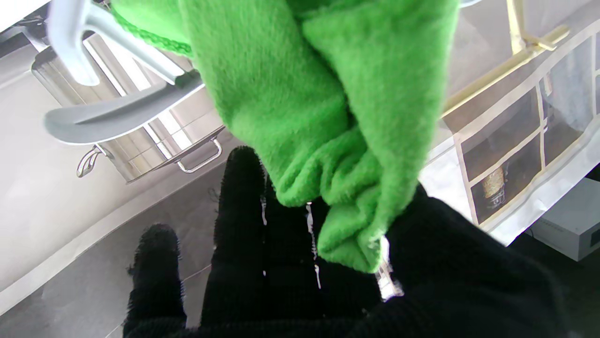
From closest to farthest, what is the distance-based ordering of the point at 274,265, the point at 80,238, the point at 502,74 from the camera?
1. the point at 274,265
2. the point at 502,74
3. the point at 80,238

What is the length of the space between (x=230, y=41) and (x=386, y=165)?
0.053m

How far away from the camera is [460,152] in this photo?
2.122ft

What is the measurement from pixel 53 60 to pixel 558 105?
125.0 centimetres

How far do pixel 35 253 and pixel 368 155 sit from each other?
59.7 cm

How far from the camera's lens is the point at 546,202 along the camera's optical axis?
0.842 meters

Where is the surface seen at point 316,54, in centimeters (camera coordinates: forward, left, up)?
(6.6, -0.6, 3.1)

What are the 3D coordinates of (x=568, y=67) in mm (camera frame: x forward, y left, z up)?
(764, -844, 322)

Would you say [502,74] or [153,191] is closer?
[502,74]

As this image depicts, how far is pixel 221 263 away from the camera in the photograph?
0.093 metres

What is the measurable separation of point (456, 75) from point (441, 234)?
671 millimetres

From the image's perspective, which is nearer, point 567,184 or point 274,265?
point 274,265

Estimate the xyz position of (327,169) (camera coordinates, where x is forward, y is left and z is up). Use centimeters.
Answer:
(7.6, -1.0, 0.1)

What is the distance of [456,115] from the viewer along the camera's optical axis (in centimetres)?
61.4

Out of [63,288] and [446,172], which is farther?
[446,172]

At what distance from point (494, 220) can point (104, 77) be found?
3.424ft

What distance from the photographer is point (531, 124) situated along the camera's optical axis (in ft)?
2.386

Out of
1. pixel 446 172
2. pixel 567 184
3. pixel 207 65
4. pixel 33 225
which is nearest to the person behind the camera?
pixel 207 65

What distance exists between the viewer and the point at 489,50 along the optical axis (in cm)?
60.2

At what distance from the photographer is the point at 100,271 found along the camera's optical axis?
1.615 feet

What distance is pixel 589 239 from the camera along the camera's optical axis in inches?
64.52

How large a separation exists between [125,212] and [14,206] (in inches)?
6.14

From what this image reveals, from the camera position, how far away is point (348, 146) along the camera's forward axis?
73 millimetres
